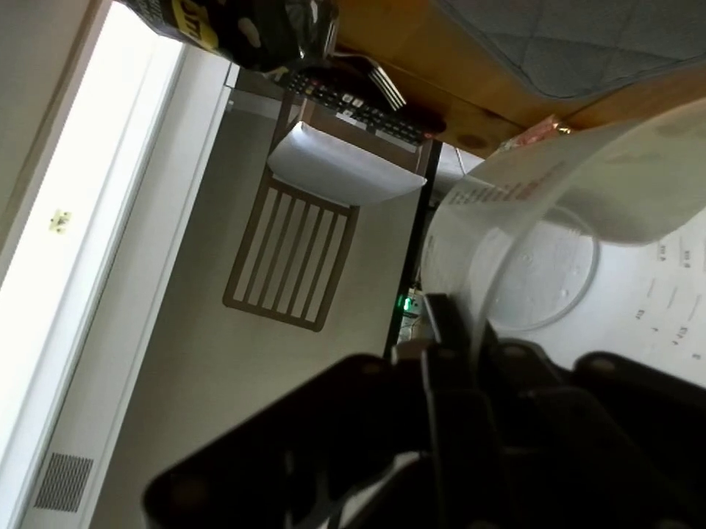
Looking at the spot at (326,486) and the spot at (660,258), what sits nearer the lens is the spot at (326,486).
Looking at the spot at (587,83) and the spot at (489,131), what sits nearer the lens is the spot at (587,83).
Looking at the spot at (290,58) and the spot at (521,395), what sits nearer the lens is the spot at (521,395).
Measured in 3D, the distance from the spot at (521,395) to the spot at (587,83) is 35.1 centimeters.
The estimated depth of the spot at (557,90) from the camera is 40.9 centimeters.
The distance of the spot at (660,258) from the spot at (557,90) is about 24.6 centimeters.
